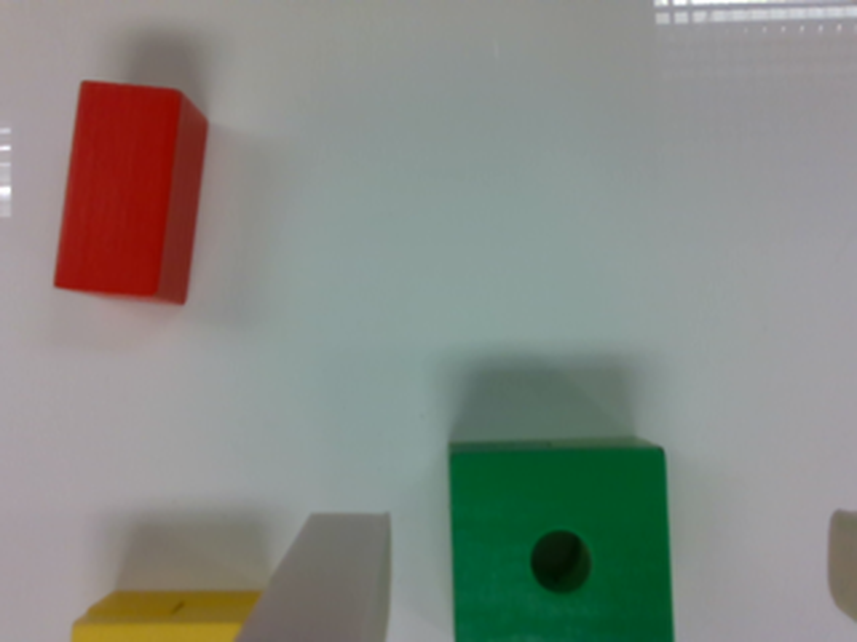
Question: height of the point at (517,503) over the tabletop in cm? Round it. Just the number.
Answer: 3

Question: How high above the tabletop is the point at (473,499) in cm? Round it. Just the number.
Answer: 3

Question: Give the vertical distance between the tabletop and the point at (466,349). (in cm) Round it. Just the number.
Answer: 0

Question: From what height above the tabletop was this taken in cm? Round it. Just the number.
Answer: 26

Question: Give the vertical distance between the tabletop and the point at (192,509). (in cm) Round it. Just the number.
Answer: 0

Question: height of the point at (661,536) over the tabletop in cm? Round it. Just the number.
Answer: 3

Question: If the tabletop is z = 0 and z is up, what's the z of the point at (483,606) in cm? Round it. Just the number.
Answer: 3

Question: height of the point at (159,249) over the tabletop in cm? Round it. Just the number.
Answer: 3

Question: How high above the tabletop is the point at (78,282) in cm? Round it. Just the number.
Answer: 3

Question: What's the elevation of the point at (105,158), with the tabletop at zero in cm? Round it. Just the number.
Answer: 3

